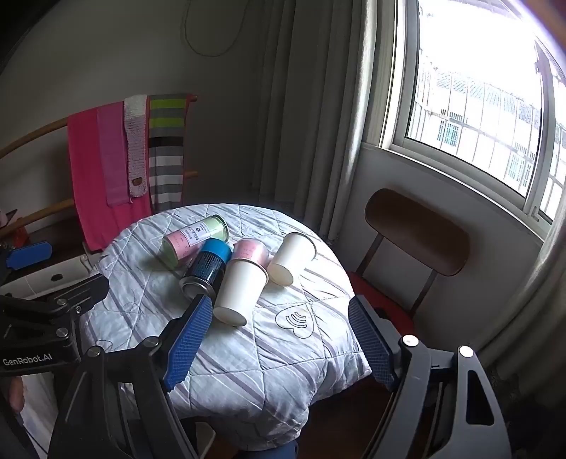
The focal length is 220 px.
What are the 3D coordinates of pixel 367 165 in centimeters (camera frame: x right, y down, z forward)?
(37.6, -32.9, 83.9)

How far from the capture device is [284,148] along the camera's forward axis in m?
1.13

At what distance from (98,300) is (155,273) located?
0.958 ft

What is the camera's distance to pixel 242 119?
1403 mm

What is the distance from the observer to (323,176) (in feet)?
3.08

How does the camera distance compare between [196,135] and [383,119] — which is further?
[196,135]

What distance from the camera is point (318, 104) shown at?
0.83 m

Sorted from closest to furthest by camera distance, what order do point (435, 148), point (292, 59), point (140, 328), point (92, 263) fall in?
point (140, 328) → point (435, 148) → point (292, 59) → point (92, 263)

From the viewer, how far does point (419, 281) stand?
2.362 feet

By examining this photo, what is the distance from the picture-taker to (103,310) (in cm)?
26.8

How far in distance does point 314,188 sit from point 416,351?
0.98 meters

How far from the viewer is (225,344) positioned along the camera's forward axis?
27.2 centimetres

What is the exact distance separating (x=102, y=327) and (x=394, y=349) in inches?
15.10

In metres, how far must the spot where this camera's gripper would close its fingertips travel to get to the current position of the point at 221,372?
0.18

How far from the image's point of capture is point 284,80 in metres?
0.96

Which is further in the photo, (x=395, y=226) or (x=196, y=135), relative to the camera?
(x=196, y=135)

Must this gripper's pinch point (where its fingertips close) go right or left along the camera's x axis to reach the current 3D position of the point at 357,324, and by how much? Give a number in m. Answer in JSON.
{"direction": "right", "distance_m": 0.039}

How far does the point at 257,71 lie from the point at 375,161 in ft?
3.80

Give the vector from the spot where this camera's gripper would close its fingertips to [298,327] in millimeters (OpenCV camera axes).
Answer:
(29, 93, 183)

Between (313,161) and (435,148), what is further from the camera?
(313,161)

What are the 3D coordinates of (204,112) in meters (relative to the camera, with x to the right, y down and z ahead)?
(-0.504, -0.878, 1.227)

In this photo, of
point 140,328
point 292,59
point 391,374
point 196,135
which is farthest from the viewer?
point 196,135

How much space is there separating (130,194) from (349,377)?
1219 mm

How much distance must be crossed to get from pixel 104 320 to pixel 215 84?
1.51 meters

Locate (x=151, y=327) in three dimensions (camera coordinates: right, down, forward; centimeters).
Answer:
(-19.4, 13.0, 27.2)

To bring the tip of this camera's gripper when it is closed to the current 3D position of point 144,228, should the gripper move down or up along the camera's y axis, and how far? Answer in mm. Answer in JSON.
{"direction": "up", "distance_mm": 72}

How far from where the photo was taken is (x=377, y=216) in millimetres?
769
